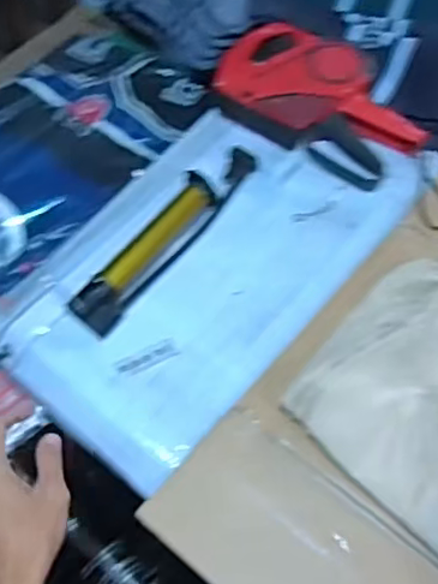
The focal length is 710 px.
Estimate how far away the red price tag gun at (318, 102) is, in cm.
75.4
